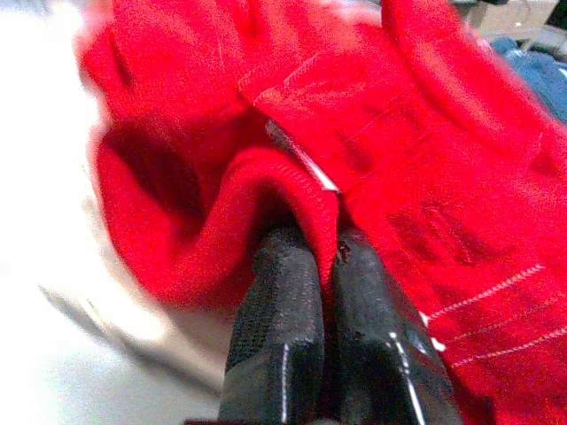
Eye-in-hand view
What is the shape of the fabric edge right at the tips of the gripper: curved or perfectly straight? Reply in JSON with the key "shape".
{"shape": "curved"}
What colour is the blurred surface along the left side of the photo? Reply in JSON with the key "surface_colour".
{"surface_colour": "white"}
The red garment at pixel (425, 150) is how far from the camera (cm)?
Approximately 9.1 cm
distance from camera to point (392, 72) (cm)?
Approximately 9.5 cm
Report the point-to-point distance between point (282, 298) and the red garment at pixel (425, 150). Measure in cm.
Approximately 5.5 cm
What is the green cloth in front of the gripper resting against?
The cloth in front of the gripper is red, not green, and it rests against the gripper's dark fingertips.
